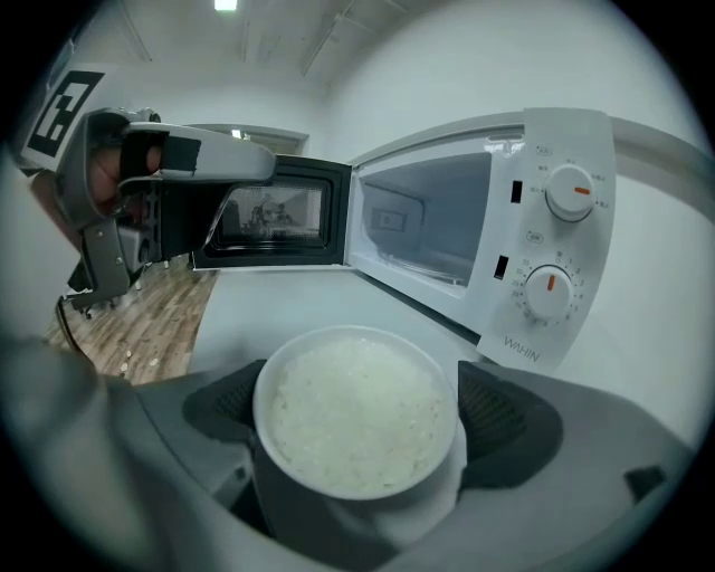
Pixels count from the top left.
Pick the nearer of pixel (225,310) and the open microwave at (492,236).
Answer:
The open microwave at (492,236)
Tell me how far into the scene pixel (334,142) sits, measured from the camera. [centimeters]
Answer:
156.5 centimetres
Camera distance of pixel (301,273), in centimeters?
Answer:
36.5 centimetres
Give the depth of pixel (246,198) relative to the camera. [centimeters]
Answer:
29.1 centimetres
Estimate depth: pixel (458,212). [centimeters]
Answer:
39.3 centimetres
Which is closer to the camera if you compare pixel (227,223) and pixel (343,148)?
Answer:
Pixel (227,223)
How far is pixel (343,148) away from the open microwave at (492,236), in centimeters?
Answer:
186.1 centimetres
